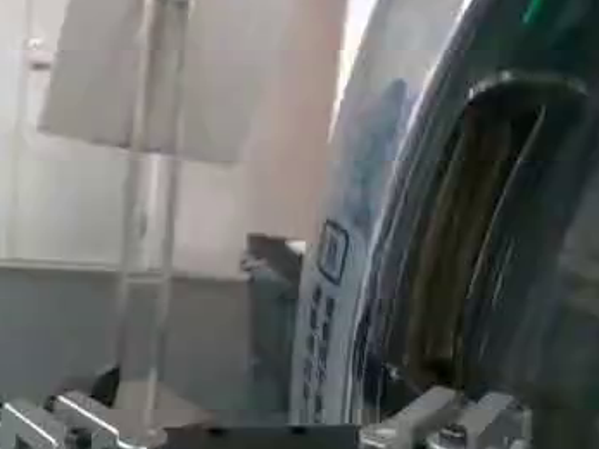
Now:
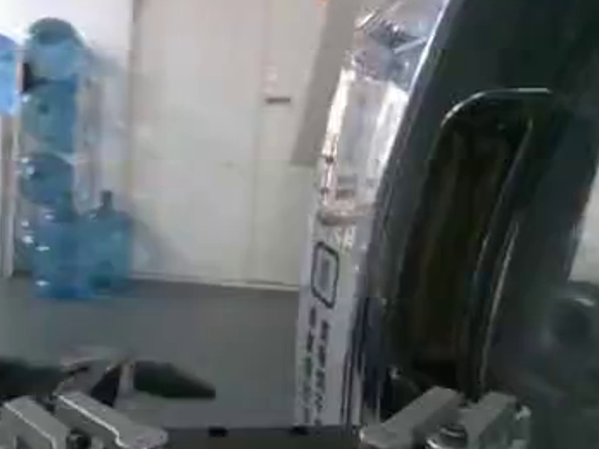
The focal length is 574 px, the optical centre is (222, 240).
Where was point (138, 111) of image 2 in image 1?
out of view
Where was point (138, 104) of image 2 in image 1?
out of view
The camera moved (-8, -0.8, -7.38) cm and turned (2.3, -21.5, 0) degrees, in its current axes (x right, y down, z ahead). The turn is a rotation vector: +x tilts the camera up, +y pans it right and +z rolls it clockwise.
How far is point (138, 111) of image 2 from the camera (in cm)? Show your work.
Match in image 1: out of view, so can't triangulate
Depth by eye ≈ 304.8 cm
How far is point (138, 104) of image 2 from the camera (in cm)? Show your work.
Match in image 1: out of view, so can't triangulate
Depth by eye ≈ 304.7 cm
